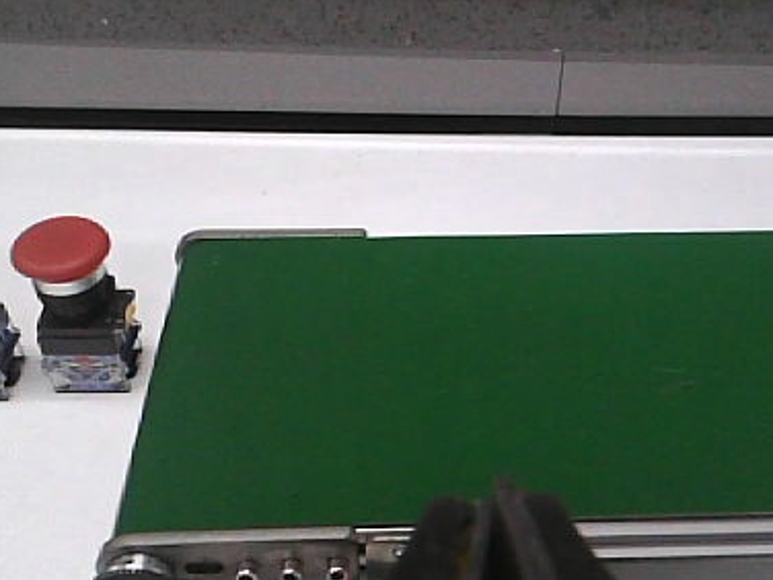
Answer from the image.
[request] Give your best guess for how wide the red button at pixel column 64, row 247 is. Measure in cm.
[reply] Maybe 3.7 cm.
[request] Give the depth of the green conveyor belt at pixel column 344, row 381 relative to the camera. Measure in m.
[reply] Roughly 0.373 m.
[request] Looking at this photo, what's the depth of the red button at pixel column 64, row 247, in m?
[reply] The depth is 0.415 m.
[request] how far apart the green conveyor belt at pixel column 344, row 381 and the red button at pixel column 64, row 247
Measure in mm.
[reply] Approximately 138 mm.
